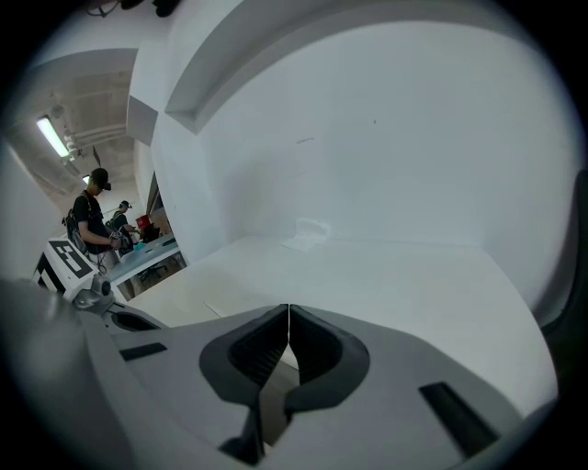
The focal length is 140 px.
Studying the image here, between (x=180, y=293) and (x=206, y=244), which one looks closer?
(x=180, y=293)

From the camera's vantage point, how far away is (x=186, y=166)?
548mm

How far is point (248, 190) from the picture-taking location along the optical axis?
0.503 meters

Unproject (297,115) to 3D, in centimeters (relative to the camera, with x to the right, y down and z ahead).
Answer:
(0.8, -31.6, 30.1)

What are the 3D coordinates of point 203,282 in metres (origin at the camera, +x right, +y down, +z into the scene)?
(-0.235, 0.124, 0.313)

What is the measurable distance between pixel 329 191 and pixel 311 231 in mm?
131

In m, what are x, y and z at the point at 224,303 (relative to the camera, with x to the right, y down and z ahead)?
(-0.134, 0.133, 0.236)

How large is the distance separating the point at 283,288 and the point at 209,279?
0.214 m

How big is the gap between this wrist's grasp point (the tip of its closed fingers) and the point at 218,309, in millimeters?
197

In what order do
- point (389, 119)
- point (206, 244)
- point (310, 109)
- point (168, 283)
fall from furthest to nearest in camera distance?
1. point (206, 244)
2. point (168, 283)
3. point (310, 109)
4. point (389, 119)

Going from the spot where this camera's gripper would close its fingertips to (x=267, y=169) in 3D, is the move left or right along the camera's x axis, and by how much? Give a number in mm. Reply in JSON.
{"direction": "left", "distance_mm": 77}

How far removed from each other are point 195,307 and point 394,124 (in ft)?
1.835

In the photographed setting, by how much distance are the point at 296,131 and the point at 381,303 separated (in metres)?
0.422

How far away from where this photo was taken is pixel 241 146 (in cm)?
44.0

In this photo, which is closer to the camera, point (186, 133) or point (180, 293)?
point (180, 293)

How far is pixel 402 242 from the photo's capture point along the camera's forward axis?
0.929 ft

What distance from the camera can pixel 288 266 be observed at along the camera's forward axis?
31.4 centimetres

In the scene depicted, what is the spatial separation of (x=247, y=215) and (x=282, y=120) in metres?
0.373

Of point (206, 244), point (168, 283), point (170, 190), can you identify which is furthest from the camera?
point (206, 244)

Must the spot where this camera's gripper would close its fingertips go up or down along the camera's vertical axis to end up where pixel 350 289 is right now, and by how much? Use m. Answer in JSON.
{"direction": "down", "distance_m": 0.037}

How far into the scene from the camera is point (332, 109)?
0.836 ft

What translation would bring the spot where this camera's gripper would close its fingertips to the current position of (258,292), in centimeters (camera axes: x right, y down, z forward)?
(-6.2, 5.9, 14.6)

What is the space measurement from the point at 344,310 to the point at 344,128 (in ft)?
1.191

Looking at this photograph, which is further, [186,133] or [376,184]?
[186,133]

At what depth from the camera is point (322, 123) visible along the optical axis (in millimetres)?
280

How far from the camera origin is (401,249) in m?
0.263

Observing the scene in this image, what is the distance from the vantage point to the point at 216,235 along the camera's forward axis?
2.352 ft
